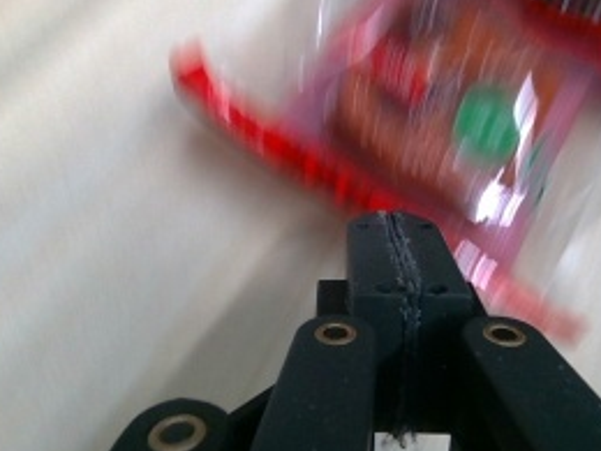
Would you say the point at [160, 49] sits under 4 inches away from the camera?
no
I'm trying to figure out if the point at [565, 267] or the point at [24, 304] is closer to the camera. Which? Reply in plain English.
For the point at [565, 267] versus the point at [24, 304], closer to the camera is the point at [24, 304].
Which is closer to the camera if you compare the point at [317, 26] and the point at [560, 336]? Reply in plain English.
Between the point at [317, 26] and the point at [560, 336], the one closer to the camera is the point at [560, 336].
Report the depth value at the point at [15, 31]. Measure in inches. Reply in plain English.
The depth of the point at [15, 31] is 5.7 inches.
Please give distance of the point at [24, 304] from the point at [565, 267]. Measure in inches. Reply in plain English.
distance from the point at [24, 304] to the point at [565, 267] is roughly 5.6 inches
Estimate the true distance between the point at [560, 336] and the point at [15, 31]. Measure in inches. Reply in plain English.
As the crow flies, the point at [560, 336] to the point at [15, 31] is 6.8 inches.
